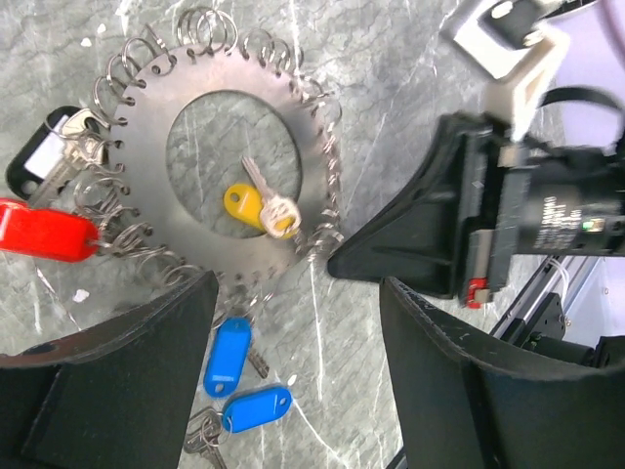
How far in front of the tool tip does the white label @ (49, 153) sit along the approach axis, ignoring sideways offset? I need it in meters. 0.055m.
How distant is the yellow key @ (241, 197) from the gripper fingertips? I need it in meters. 0.093m.
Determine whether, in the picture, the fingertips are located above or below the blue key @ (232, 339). Above.
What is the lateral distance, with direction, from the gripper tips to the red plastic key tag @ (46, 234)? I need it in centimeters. Left 11.2cm.
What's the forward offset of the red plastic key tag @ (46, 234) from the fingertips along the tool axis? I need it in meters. 0.025m.
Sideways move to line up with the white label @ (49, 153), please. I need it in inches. Left 4.5in.
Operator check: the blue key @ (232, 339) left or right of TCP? Left.
